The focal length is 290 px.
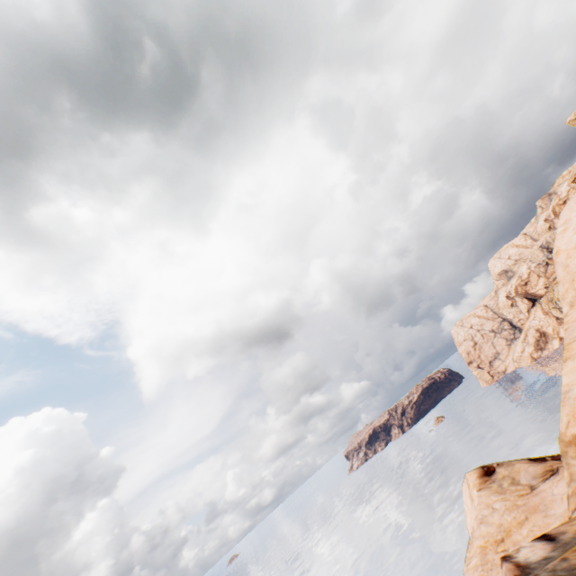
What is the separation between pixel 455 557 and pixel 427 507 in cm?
2601

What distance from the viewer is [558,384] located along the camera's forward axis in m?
76.9

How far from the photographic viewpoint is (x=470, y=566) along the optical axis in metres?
13.7

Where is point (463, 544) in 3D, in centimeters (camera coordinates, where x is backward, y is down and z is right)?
(-5062, 4517, 3093)

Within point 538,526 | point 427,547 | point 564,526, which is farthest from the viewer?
point 427,547

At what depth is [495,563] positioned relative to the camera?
12508 millimetres

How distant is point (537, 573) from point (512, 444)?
8674 centimetres

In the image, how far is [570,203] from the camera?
475 inches

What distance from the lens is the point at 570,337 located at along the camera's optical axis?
32.9 feet

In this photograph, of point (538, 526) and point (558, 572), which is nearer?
point (558, 572)

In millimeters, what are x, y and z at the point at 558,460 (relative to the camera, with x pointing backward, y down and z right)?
(-17125, 10248, 16081)

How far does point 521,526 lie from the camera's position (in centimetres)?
1273

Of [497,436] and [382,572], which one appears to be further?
[497,436]

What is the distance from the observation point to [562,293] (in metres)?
11.1

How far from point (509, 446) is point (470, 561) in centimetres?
7353

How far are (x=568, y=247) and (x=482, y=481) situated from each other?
15399 mm

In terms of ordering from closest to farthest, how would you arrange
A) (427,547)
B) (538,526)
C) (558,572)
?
(558,572)
(538,526)
(427,547)

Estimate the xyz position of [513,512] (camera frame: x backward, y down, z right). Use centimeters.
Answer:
(-1371, 1069, 1073)

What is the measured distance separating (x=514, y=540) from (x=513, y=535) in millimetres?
296

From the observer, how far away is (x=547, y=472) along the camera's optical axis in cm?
1476

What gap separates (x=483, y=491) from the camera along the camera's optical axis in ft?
54.6

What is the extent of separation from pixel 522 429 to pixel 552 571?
9035 centimetres

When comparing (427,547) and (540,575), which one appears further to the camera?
(427,547)
